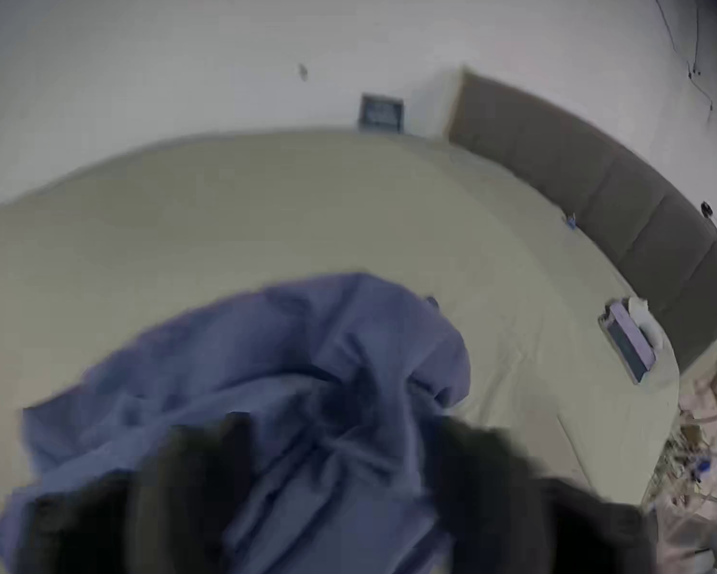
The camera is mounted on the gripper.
[INFO] measured depth of point (303,359): 172mm
[INFO] measured depth of point (142,109): 522mm
[INFO] measured depth of point (505,265): 401mm
[INFO] measured depth of point (563,378): 270mm
[INFO] measured depth of point (181,220): 340mm
